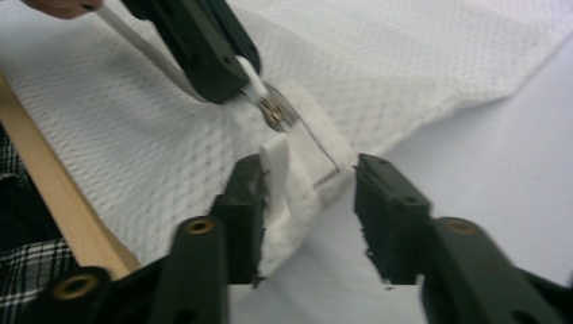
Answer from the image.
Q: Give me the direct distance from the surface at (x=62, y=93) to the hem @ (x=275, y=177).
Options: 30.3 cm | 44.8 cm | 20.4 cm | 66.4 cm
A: 20.4 cm
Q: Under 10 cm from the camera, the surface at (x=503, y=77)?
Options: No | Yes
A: No
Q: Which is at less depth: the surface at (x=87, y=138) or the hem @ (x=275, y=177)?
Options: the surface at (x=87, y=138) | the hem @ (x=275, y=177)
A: the hem @ (x=275, y=177)
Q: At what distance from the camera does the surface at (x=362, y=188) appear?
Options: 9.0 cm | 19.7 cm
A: 9.0 cm
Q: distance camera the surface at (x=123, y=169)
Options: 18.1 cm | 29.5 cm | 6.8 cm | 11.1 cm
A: 18.1 cm
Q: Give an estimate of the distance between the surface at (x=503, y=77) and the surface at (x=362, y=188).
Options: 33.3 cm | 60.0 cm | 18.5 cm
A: 18.5 cm
